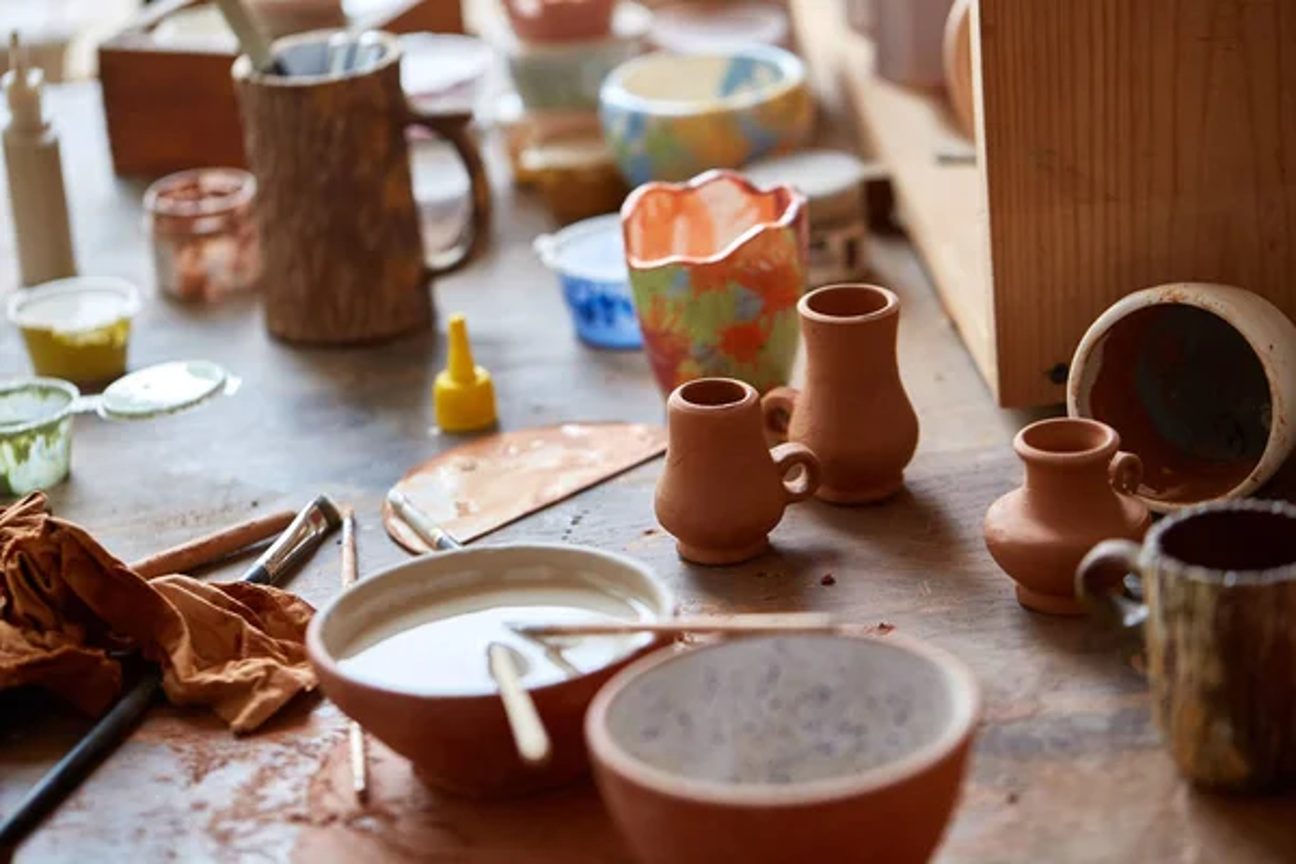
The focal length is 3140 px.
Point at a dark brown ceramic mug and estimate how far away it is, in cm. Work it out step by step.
Position in the image: (346, 191)
Edges: (322, 33), (368, 340)
Apparent size = sqrt((368 - 322)**2 + (340 - 33)**2) = 310 px
Physical size ~ 15.4 cm
Distance from the camera = focal length * physical size / apparent size = 3140 * 15.4 / 310 = 156.0 cm
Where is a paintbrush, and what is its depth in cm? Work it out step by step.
Position in the image: (683, 625)
Edges: (510, 629), (839, 621)
Apparent size = sqrt((839 - 510)**2 + (629 - 621)**2) = 329 px
Physical size ~ 11.8 cm
Distance from the camera = focal length * physical size / apparent size = 3140 * 11.8 / 329 = 112.6 cm
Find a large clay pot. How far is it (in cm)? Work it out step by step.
Position in the image: (1193, 389)
Edges: (1109, 309), (1277, 469)
Apparent size = sqrt((1277 - 1109)**2 + (469 - 309)**2) = 232 px
Physical size ~ 10.1 cm
Distance from the camera = focal length * physical size / apparent size = 3140 * 10.1 / 232 = 136.7 cm
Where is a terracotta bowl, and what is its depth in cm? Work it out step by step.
Position in the image: (459, 705)
Edges: (333, 700), (670, 605)
Apparent size = sqrt((670 - 333)**2 + (700 - 605)**2) = 350 px
Physical size ~ 13.1 cm
Distance from the camera = focal length * physical size / apparent size = 3140 * 13.1 / 350 = 117.5 cm
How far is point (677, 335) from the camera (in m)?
1.438
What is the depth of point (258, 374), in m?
1.560
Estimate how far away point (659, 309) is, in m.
1.436
